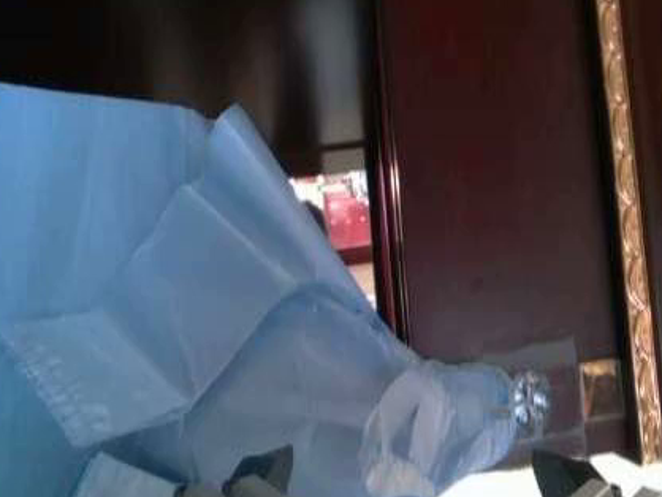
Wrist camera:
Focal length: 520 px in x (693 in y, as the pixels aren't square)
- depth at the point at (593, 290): 29.0cm
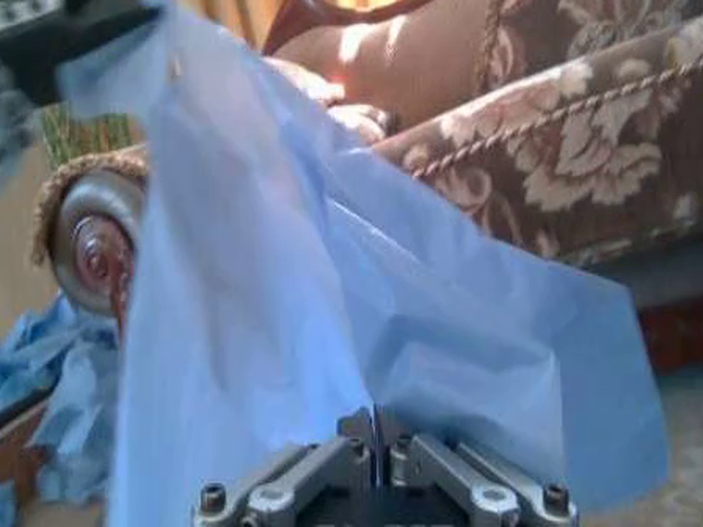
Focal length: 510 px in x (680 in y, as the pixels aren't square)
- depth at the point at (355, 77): 164.5cm
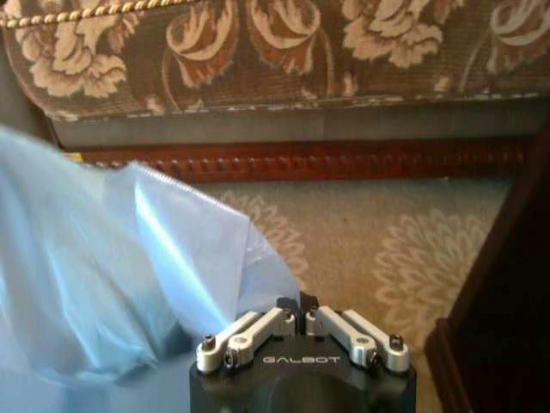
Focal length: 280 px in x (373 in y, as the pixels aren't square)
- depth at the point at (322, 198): 81.1cm
